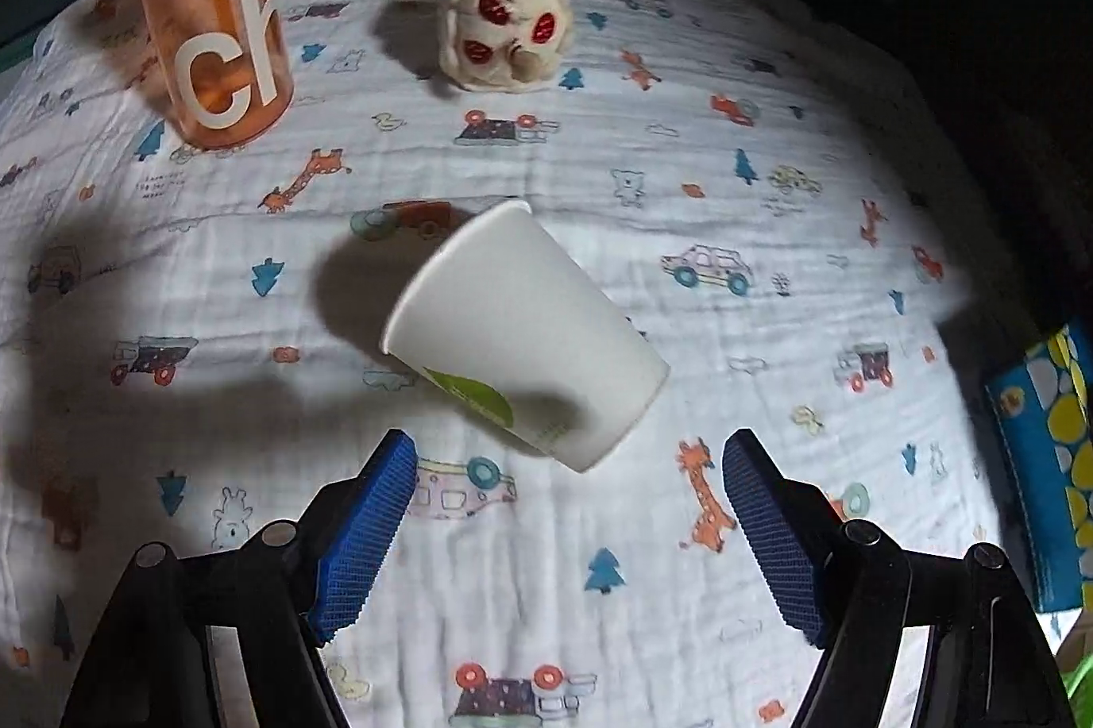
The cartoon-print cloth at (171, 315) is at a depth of 17.0 cm.
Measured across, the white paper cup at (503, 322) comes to 8.3 cm.
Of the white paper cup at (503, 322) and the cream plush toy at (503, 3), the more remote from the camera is the cream plush toy.
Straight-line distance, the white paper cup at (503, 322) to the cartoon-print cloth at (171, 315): 16.1 cm.
